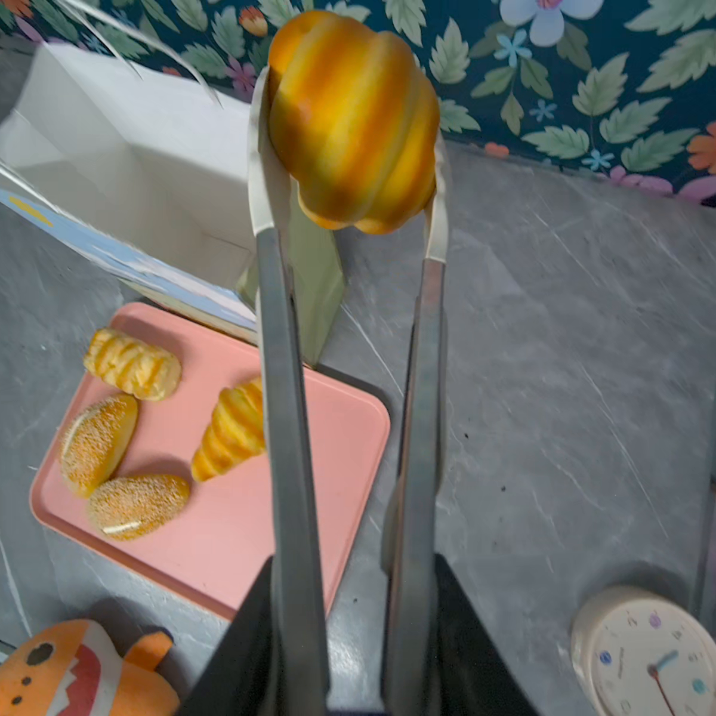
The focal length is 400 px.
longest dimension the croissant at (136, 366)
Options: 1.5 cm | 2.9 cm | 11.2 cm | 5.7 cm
11.2 cm
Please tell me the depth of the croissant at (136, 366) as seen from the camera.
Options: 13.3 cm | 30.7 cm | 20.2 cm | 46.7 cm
46.7 cm
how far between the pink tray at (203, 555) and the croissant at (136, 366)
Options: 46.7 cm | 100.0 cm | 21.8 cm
21.8 cm
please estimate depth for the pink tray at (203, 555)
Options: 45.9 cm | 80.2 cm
45.9 cm
